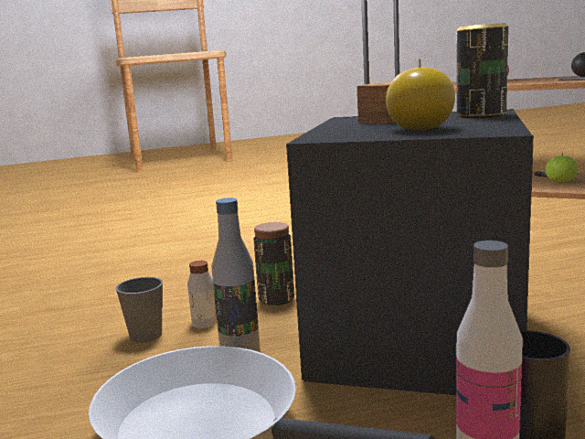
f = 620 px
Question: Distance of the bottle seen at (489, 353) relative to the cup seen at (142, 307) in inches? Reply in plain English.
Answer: I'd say 21.4 inches.

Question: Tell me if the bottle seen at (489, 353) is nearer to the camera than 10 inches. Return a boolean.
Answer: False

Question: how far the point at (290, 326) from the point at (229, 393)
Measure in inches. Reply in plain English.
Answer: approx 8.7 inches

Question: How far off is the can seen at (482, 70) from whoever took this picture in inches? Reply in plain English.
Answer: Roughly 33.2 inches from the viewpoint.

